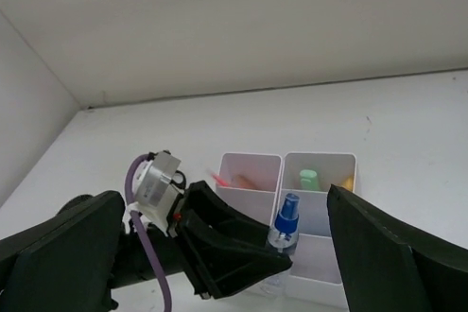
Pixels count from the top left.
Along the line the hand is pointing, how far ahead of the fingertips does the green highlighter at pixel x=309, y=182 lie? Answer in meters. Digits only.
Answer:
0.195
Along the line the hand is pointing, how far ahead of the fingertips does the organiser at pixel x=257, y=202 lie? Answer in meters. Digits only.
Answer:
0.198
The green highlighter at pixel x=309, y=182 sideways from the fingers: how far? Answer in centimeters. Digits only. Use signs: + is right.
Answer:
10.0
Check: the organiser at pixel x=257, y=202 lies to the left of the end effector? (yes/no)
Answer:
No
